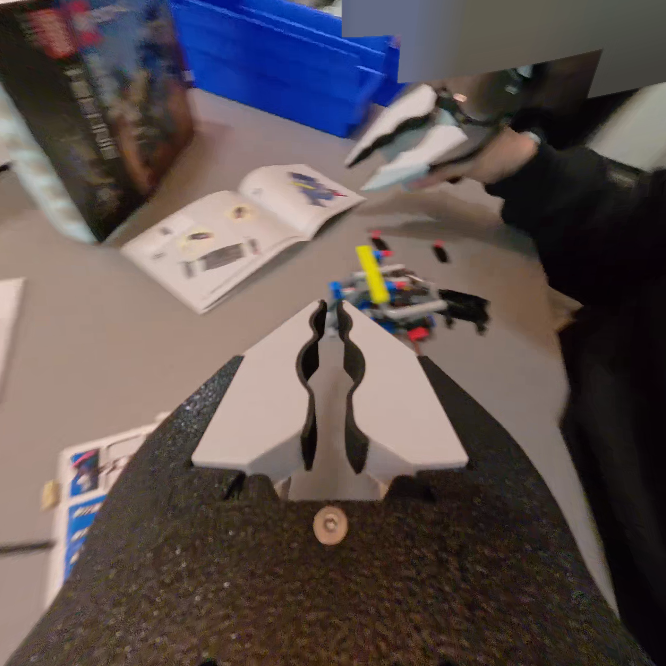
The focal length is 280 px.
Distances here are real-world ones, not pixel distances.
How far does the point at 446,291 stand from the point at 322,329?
0.628 feet

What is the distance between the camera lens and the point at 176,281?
0.24 m

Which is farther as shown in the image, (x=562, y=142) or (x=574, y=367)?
(x=562, y=142)

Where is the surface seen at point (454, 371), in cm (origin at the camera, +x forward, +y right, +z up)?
(24.3, 10.5, -3.3)

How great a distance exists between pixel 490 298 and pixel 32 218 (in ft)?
1.48

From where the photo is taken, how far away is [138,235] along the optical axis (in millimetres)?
263

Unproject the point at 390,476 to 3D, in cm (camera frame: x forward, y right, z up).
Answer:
(6.8, 1.4, -3.5)

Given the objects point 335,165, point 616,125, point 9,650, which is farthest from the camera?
point 616,125

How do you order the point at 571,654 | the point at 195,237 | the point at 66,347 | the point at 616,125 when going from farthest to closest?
the point at 616,125, the point at 195,237, the point at 66,347, the point at 571,654

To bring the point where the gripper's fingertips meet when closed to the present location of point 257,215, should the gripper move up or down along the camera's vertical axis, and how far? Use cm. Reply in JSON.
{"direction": "up", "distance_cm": 10.7}

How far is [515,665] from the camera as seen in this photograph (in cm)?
3.7

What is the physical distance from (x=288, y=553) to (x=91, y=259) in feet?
0.96

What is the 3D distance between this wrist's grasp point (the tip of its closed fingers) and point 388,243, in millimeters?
207

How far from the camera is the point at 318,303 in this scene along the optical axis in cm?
12.9

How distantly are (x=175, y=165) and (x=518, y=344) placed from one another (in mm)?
432

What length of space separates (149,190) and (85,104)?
9.1cm

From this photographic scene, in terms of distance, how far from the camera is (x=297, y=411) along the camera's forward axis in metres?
0.08

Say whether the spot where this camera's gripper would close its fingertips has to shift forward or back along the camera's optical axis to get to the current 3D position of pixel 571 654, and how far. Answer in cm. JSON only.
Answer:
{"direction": "back", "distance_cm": 11.5}

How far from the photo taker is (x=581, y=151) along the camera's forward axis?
30.7 centimetres

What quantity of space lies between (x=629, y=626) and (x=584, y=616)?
0.24 meters

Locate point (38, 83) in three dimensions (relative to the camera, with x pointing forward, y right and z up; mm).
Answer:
(169, -179, 151)

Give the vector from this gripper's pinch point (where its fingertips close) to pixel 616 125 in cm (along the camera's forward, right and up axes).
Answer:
(257.8, 277.5, 201.5)

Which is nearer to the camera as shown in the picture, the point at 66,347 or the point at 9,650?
the point at 9,650

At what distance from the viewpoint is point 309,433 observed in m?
0.07

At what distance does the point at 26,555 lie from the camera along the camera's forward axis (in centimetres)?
13.4

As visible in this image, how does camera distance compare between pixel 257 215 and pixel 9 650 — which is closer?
pixel 9 650

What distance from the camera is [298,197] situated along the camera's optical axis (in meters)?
0.31
